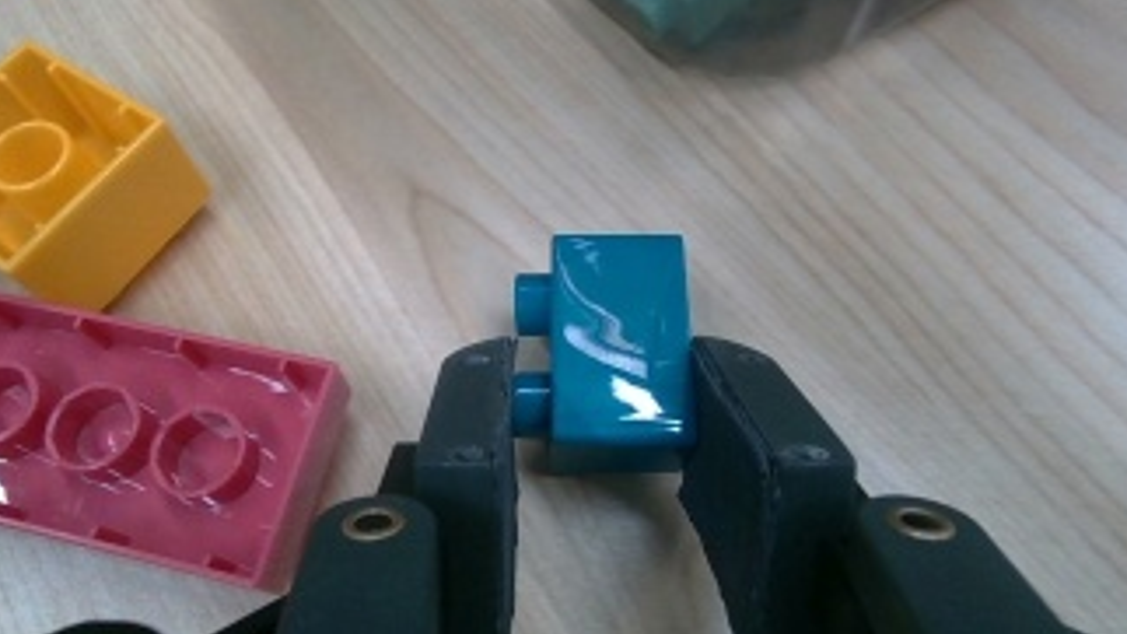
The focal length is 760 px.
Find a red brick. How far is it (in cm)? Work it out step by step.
Position in the image: (92, 439)
Opposite edges: (62, 533), (115, 323)
Apparent size = √((115 - 62)² + (533 - 323)²) = 217 px
True size ≈ 3.0 cm
Distance = focal length × true size / apparent size = 760 × 3.0 / 217 = 10.5 cm
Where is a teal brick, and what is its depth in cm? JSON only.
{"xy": [614, 355], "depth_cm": 9.0}
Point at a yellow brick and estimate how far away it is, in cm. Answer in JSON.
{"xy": [47, 173], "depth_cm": 11.9}
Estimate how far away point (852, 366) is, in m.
0.120
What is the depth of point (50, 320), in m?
0.113
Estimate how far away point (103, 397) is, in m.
0.108
